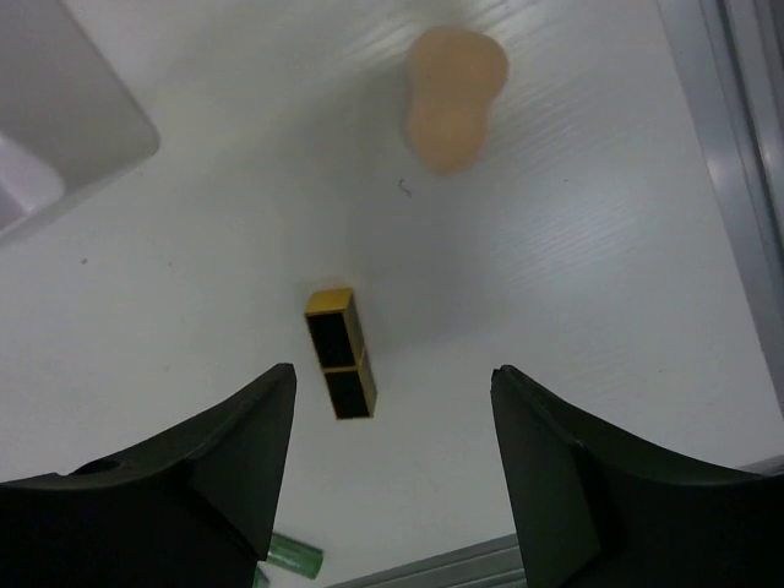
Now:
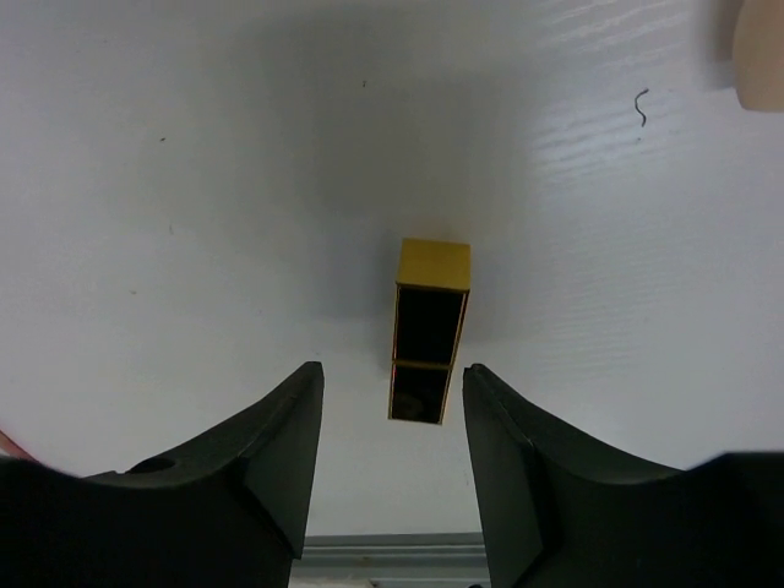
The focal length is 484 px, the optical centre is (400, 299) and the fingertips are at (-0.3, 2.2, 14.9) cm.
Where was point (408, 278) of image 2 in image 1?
[311, 310]
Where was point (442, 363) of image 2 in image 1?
[351, 365]
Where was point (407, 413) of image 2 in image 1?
[348, 412]
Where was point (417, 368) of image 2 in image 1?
[337, 372]
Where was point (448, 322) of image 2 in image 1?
[342, 334]
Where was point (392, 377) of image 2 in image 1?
[326, 384]
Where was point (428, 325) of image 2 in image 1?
[332, 338]
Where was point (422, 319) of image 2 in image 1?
[327, 335]
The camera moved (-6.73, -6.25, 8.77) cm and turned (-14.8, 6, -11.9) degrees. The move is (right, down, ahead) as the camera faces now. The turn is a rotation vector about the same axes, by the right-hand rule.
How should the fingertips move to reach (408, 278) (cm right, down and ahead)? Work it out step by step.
Match in image 1: (311, 310)
Lens distortion: small
Without the rotation = (311, 310) rotated by (14.8, -6, 11.9) degrees = (267, 157)
Shift in x = 267 − 408 = -141 px
Pixels from centre = 267 − 400 = -133 px
Depth = (focal length × move right − pixels from centre × move ahead) / shift = (484 × (-6.73) − (-133) × 8.77) / (-141) = (-3257.32 − (-1166.41)) / (-141) = -2090.91 / (-141) = 14.8 cm
Right of the camera = (x − centre x) × depth / focal length = (408 − 400) × 14.8 / 484 = 0.2 cm
Down from the camera = (y − centre y) × depth / focal length = (278 − 299) × 14.8 / 484 = -0.6 cm
Offset = (right, down, depth) − fingertips = (0.2, -0.6, 14.8) − (-0.3, 2.2, 14.9) = (0.5, -2.8, -0.1) cm
Would closing now pinch that exact spot? no
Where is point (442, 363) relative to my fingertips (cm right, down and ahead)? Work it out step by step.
Match in image 1: (351, 365)
Lens distortion: small
Without the rotation = (351, 365) rotated by (14.8, -6, 11.9) degrees = (299, 223)
Shift in x = 299 − 442 = -143 px
Pixels from centre = 299 − 400 = -101 px
Depth = (focal length × move right − pixels from centre × move ahead) / shift = (484 × (-6.73) − (-101) × 8.77) / (-143) = (-3257.32 − (-885.77)) / (-143) = -2371.55 / (-143) = 16.6 cm
Right of the camera = (x − centre x) × depth / focal length = (442 − 400) × 16.6 / 484 = 1.4 cm
Down from the camera = (y − centre y) × depth / focal length = (363 − 299) × 16.6 / 484 = 2.2 cm
Offset = (right, down, depth) − fingertips = (1.4, 2.2, 16.6) − (-0.3, 2.2, 14.9) = (1.7, 0.0, 1.7) cm
Would closing now pinch that exact spot? maybe
